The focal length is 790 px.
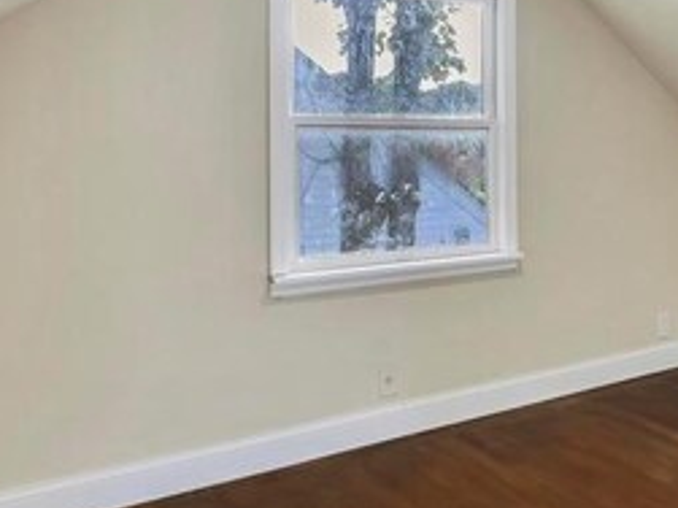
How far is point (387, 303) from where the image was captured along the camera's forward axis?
11.1 ft

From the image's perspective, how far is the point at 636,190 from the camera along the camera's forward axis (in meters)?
3.83

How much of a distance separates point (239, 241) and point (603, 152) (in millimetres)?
1783

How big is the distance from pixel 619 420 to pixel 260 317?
159 centimetres

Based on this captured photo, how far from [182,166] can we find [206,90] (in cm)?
29

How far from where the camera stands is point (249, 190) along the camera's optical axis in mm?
3145

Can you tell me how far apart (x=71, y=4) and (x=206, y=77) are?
18.9 inches

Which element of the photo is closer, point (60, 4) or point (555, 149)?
point (60, 4)

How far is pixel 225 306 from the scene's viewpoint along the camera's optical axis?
3.17m

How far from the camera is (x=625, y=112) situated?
3744 millimetres

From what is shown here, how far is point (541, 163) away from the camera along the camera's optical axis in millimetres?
3598

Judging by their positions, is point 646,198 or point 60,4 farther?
point 646,198

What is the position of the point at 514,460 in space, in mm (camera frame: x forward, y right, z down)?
(3116, 688, 790)

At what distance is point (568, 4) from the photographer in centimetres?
355

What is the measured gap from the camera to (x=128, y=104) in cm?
296

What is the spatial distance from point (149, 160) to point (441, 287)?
128cm

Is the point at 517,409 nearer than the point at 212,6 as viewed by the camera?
No

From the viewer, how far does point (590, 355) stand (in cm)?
383

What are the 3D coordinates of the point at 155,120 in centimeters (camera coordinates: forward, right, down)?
(300, -61, -48)

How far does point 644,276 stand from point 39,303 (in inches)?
105

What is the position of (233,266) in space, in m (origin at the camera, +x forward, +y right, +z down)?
(3.16, -0.36, 0.03)
